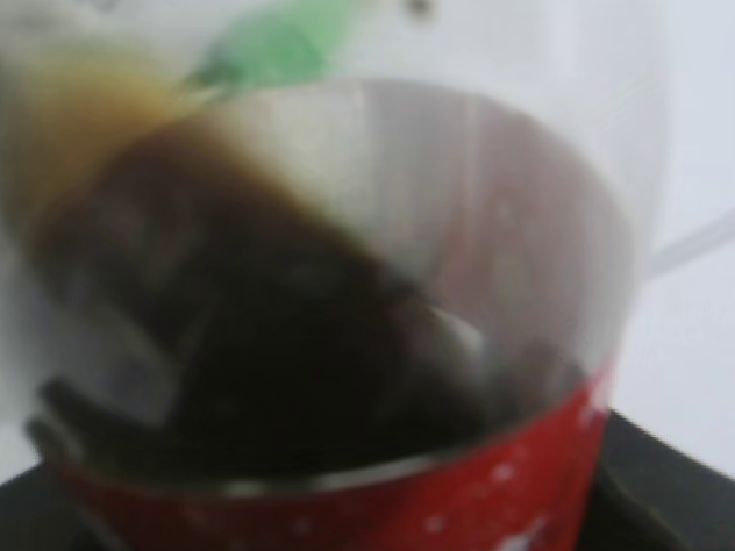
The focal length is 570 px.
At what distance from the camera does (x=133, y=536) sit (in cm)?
6.6

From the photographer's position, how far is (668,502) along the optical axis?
62 millimetres

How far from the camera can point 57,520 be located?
63 millimetres

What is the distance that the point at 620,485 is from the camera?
0.067 metres

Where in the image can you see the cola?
(343, 346)

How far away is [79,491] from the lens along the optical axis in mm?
69

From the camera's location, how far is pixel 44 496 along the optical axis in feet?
0.223

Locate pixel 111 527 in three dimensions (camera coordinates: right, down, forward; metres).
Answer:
(-0.027, 0.027, 0.062)

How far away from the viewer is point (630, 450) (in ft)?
0.245

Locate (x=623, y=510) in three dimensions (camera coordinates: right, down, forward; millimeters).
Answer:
(27, 25, 61)

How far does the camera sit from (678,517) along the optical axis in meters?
0.059
